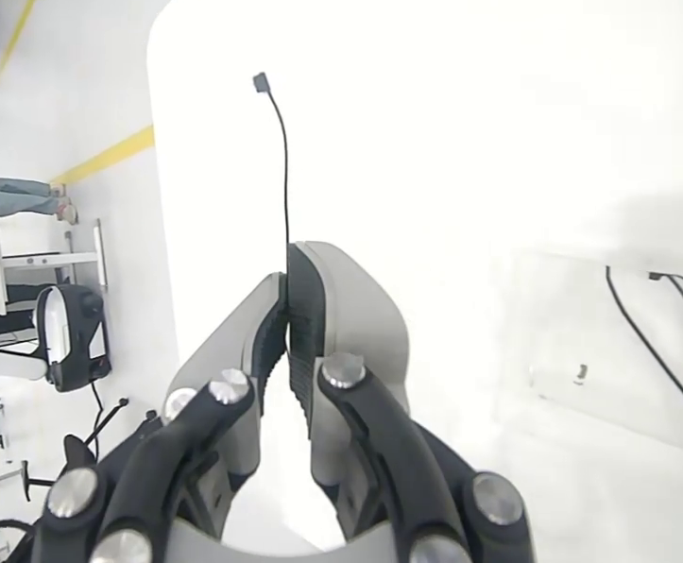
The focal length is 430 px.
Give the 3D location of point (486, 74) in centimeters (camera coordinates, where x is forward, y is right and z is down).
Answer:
(25.1, 8.0, -11.9)

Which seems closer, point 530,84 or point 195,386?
point 195,386

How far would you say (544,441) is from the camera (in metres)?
0.26

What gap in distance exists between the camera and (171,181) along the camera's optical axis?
51.1cm

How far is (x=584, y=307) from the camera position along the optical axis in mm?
238

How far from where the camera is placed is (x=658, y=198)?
0.21 meters

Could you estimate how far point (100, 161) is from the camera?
7.752ft

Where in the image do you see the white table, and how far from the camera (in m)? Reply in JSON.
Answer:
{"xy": [492, 38], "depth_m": 0.245}

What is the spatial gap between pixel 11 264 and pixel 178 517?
2.99 meters

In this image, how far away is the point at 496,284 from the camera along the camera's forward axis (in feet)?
0.87

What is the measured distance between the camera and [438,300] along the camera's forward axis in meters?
0.29

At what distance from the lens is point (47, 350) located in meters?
2.51

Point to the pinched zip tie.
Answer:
(285,181)

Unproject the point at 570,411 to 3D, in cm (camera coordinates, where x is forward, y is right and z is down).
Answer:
(25.0, 12.0, 7.0)

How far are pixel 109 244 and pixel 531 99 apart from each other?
2.70 meters

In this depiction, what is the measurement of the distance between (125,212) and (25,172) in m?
2.14

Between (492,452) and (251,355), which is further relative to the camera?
(492,452)

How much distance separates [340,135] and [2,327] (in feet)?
10.62

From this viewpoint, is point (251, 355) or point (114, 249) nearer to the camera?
point (251, 355)
